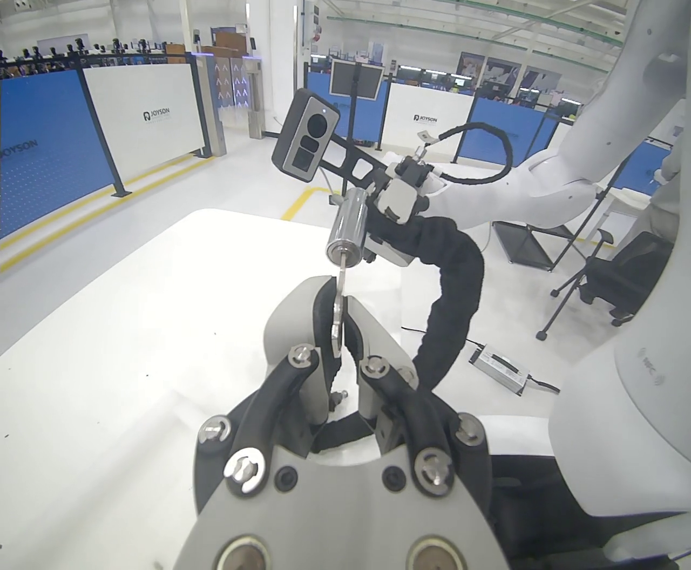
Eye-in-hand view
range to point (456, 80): 13.6 ft
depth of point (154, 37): 12.5 ft
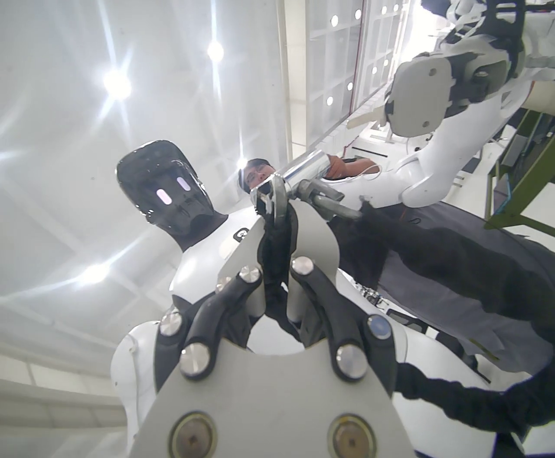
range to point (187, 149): 11.8 ft
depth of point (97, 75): 7.9 ft
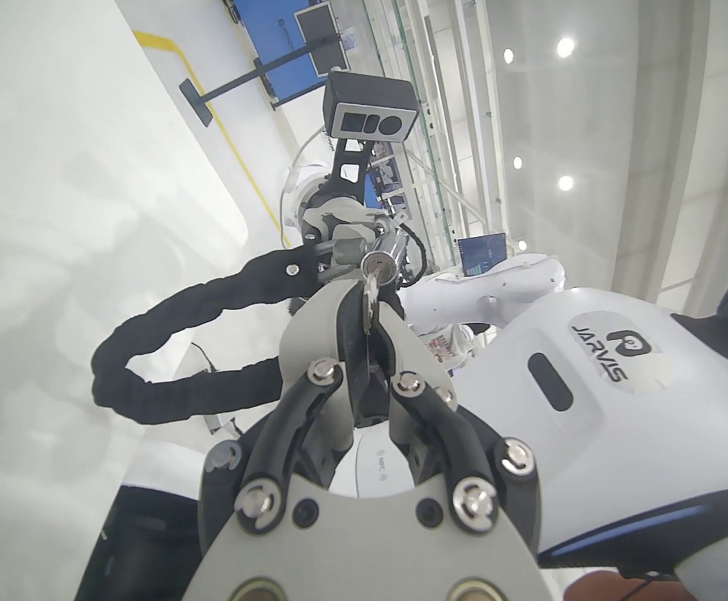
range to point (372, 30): 15.4 ft
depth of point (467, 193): 19.2 ft
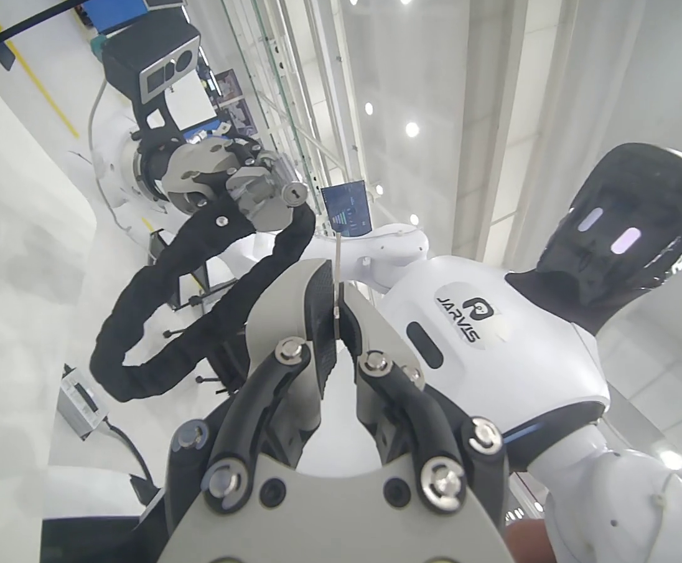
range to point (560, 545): 1.0 ft
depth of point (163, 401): 5.8 ft
